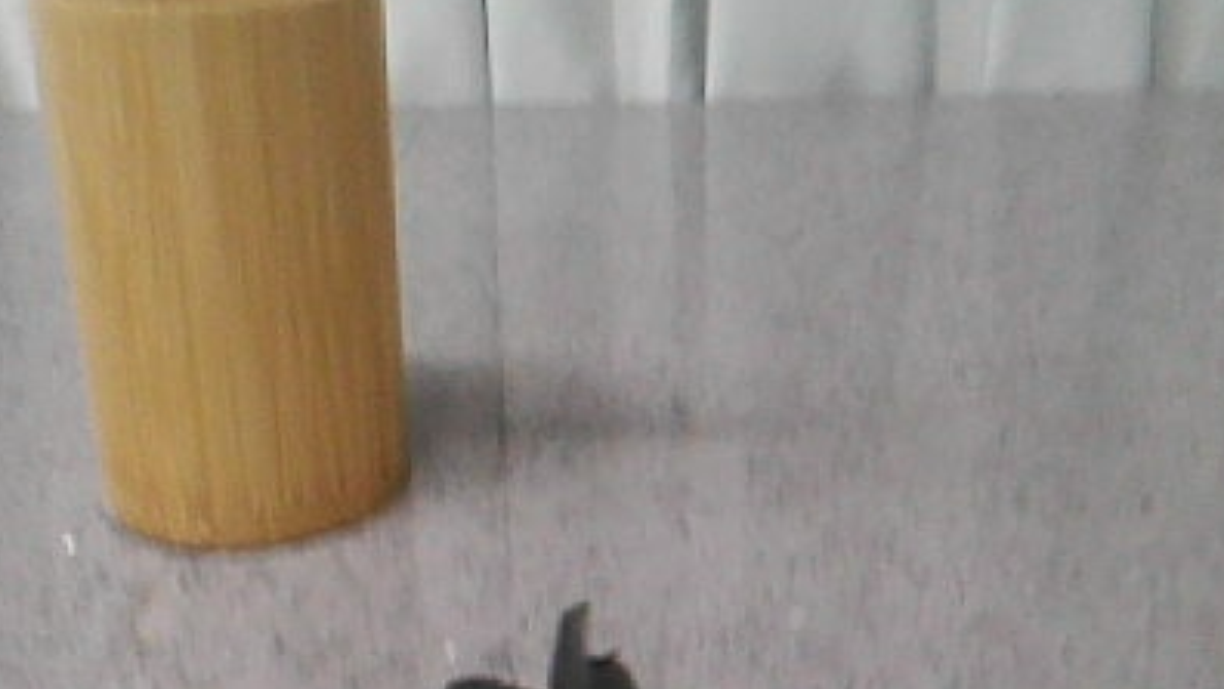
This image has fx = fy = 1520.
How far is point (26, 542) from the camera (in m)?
0.382
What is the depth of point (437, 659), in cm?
32.8
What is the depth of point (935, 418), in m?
0.425
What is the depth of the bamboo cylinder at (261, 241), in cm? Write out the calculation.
True size ≈ 7.6 cm
Endpoints: (70, 262), (392, 228)
Size in the image = √((392 − 70)² + (262 − 228)²) = 324 px
Distance from the camera = focal length × true size / size in the image = 1520 × 7.6 / 324 = 35.7 cm
